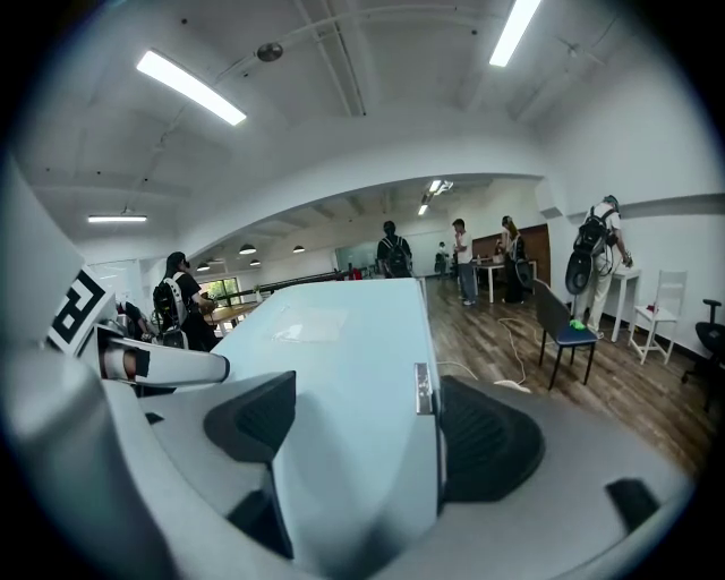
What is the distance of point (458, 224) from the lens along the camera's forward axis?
10.395ft

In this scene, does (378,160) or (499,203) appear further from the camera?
(499,203)

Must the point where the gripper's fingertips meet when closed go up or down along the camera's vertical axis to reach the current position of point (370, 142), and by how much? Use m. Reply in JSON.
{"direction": "up", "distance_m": 2.300}

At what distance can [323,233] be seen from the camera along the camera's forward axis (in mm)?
6339

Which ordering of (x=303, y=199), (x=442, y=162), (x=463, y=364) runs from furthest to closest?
(x=303, y=199) → (x=442, y=162) → (x=463, y=364)

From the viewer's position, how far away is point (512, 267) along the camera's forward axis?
2719 millimetres

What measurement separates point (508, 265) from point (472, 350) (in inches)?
88.25

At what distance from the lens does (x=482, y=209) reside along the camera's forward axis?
4365 millimetres

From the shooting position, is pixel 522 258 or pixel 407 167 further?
pixel 522 258

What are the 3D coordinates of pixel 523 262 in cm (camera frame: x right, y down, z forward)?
(304.3, -57.8, 259.0)

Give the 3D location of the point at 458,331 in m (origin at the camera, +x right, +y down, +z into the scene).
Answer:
(1.319, 0.565, 2.256)

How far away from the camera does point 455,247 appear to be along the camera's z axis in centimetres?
332.5

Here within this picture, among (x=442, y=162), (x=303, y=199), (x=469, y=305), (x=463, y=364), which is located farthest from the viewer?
(x=469, y=305)

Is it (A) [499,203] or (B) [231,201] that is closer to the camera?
(B) [231,201]

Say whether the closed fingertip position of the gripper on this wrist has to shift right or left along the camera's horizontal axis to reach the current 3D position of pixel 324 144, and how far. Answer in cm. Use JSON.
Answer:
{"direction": "left", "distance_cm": 65.5}

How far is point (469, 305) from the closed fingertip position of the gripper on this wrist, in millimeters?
3835

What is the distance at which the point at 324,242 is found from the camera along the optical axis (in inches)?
251.87

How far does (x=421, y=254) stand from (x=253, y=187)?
210.70 inches

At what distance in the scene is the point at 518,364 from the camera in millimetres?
1269

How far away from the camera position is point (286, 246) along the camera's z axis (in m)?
6.513

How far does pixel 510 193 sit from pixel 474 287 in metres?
2.508

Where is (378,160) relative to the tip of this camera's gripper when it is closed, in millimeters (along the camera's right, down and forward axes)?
(189, -1969, 2015)

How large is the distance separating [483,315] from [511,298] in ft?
3.197

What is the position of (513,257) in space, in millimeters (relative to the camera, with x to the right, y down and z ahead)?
(2795, -653, 2625)

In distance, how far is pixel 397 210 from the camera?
5772 millimetres

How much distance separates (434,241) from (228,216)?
607.0cm

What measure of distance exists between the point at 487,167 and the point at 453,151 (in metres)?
0.558
